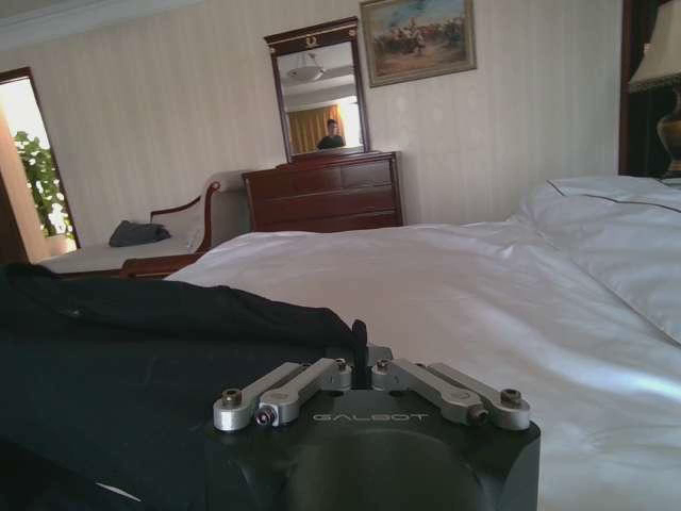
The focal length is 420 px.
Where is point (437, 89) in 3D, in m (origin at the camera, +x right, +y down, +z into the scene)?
(0.766, -1.276, 3.130)

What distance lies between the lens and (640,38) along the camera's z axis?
104.99 inches

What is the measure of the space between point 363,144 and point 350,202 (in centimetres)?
58.7

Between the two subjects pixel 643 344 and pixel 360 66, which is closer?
pixel 643 344

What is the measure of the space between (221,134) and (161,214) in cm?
91.7

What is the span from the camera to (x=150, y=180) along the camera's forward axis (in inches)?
151.01

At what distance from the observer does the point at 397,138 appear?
328.1 centimetres

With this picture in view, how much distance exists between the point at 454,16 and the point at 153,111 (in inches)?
102.13

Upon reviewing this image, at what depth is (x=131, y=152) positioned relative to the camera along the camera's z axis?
3.803 meters

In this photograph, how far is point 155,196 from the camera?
386.3 cm

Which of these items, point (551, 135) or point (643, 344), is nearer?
point (643, 344)

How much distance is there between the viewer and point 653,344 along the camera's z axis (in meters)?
0.491

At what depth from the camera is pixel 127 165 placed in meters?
3.847

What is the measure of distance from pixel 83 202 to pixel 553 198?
422.6cm

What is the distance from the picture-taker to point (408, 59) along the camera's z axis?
310.9cm

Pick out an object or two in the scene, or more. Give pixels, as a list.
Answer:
- T-shirt [150,363]

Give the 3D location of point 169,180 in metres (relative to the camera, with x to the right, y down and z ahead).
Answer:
(-1.517, -0.720, 3.795)

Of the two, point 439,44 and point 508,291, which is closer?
point 508,291
